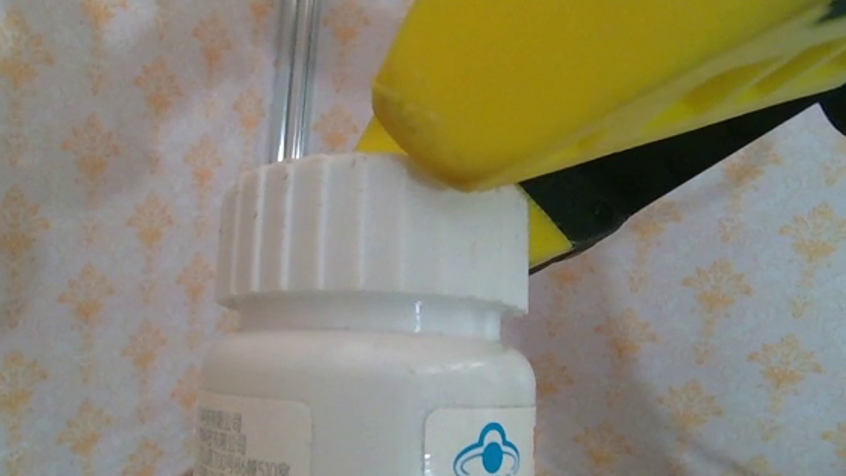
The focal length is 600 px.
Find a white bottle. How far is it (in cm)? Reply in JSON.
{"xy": [360, 464], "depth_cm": 5.9}
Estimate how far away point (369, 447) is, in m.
0.059
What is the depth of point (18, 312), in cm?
45.9
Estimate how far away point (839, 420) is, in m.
0.553
